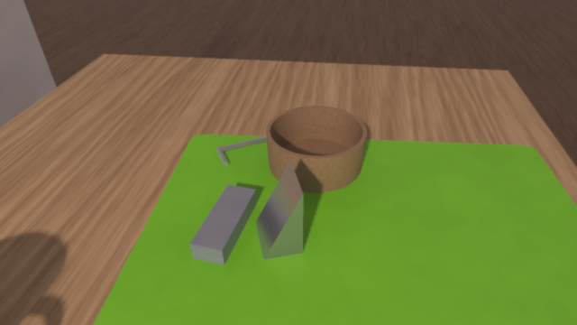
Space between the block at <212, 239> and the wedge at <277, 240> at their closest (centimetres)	0.8
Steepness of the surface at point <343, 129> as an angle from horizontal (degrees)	88
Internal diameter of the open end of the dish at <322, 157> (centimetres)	9.5
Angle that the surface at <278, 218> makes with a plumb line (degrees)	28
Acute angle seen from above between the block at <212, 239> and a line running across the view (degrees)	74
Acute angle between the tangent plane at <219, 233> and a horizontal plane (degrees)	0
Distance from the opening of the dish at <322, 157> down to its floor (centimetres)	4.1
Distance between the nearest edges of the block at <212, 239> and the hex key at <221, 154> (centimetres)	5.4
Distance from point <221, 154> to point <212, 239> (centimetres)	13.9
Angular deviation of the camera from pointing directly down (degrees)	54
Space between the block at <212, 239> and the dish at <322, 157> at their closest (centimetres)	3.7
